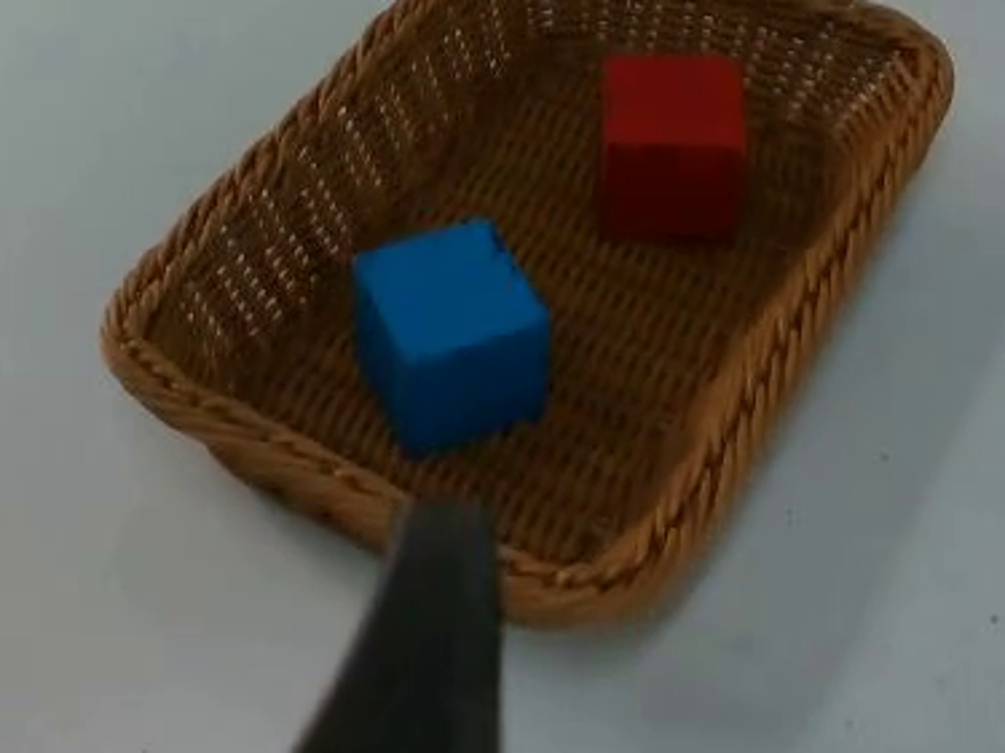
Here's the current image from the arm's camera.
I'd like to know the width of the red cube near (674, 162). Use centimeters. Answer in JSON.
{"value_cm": 4.9}
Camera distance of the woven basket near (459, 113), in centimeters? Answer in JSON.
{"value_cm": 64.8}
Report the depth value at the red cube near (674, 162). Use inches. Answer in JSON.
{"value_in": 22.6}
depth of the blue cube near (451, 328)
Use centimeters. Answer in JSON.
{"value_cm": 51.1}
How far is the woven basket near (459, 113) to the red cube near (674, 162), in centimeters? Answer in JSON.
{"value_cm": 10.5}
